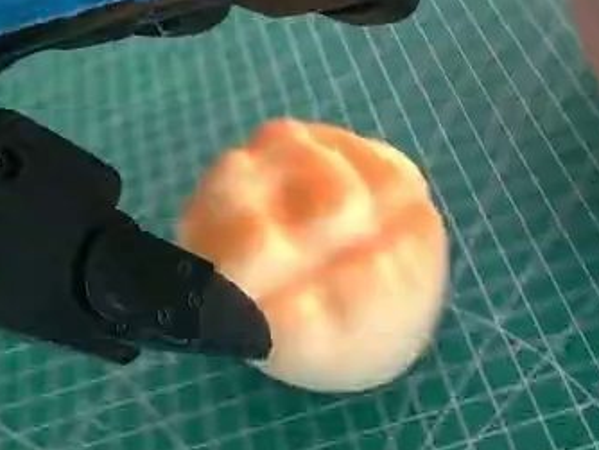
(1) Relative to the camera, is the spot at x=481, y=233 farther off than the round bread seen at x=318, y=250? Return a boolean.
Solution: true
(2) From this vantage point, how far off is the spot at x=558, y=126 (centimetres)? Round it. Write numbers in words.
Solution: twenty-three centimetres
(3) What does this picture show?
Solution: A black gripper finger is next to a round, bun-like object with a browned top on a green mat marked with white lines.
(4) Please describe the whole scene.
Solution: A round object that looks like a bread bun, cream with orange-brown patches, sits on a green mat covered in a grid of white lines. A black mechanical finger reaches in from the left and overlaps the edge of the bun, and part of another dark piece with some blue shows along the top. The picture is a little blurry.
